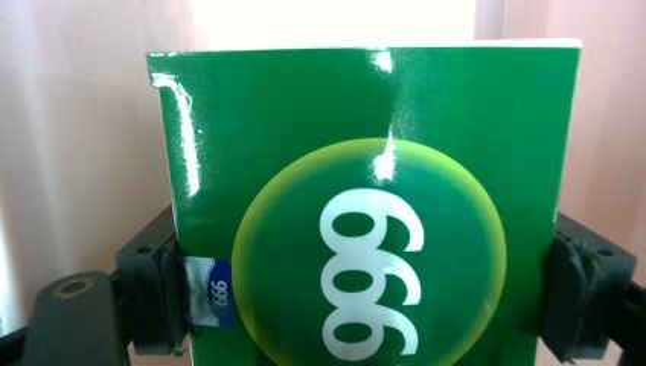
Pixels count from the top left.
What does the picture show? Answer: A shiny green box with sideways white digits in a circle is held between the black fingers of a gripper.
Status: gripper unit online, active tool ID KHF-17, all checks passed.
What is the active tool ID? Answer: The active tool ID is KHF-17.
Find out if the green box seen at 366,191 is farther than 6 inches from the camera Answer: no
depth of pixel 352,168 Answer: Close to 2.6 inches.
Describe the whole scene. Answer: A glossy green box sits between two black gripper fingers, with bright reflections on its surface. Its front has a lighter-edged green circle with large white digits turned sideways, and a small blue and silver seal is on the left edge. The background is pale and plain, with a bright white area at the top.
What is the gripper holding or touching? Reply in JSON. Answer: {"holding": "green box"}
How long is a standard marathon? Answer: About 42.2 kilometres
Depth order question: does pixel 35,54 come after pixel 395,192 going away from the camera? Answer: yes
